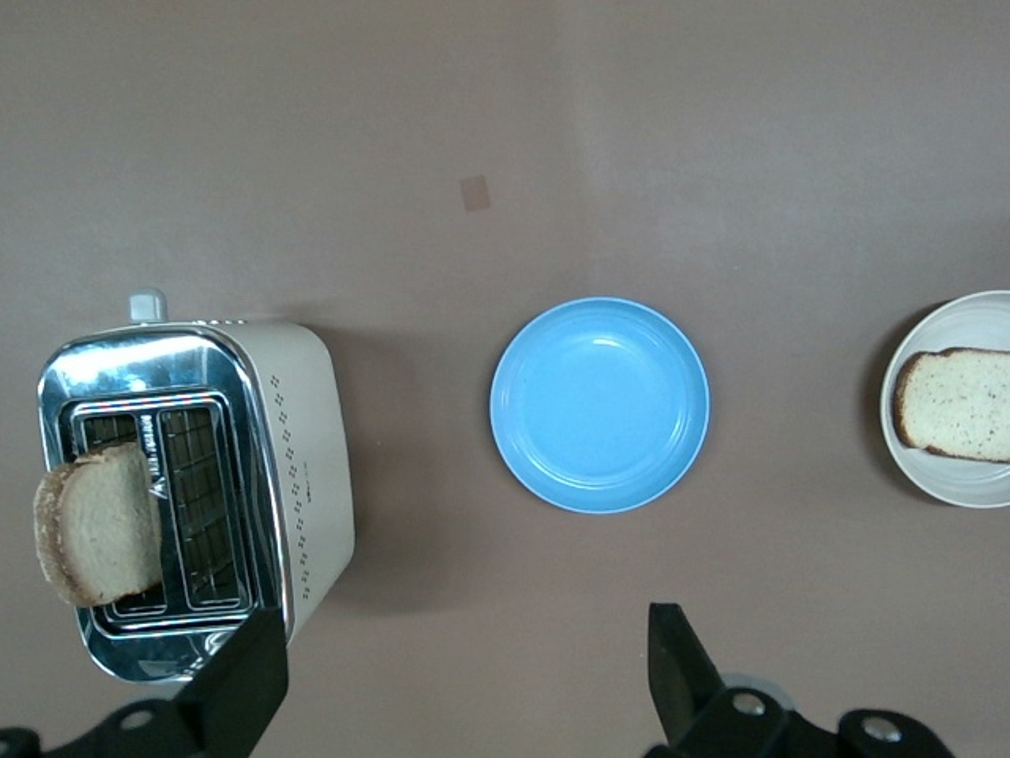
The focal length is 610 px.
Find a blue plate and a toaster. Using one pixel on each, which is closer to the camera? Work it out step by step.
Blue plate: at (597, 387), depth ≈ 56.9 cm
Toaster: at (229, 403), depth ≈ 40.0 cm
Depths: 40.0 < 56.9
Answer: toaster
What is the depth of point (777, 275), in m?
0.562
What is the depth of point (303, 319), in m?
0.576
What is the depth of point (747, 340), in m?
0.569
